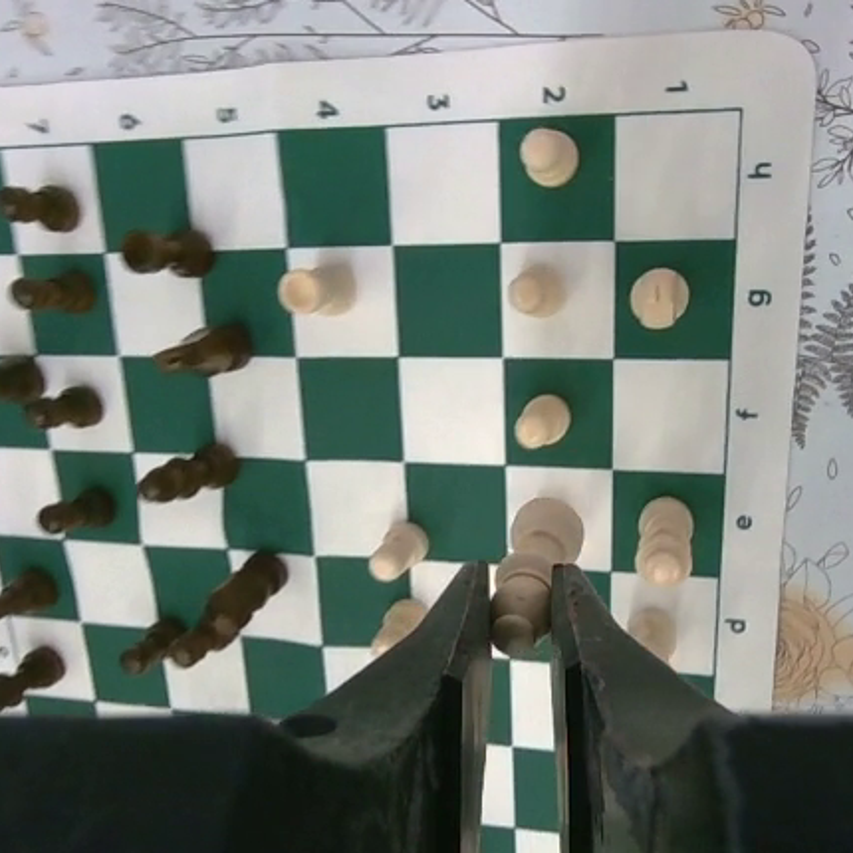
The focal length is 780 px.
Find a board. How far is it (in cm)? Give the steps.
Position in the image: (365, 417)
Opposite edges: (49, 383), (793, 370)
Size in the image = √((793 - 49)² + (383 - 370)²) = 744 px
Actual size ≈ 27.4 cm
Depth = focal length · actual size / size in the image = 780 · 27.4 / 744 = 28.7 cm
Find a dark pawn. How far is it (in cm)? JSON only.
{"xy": [34, 590], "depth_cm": 31.4}
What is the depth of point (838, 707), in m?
0.272
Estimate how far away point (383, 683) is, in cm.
8.9
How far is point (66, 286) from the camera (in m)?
0.276
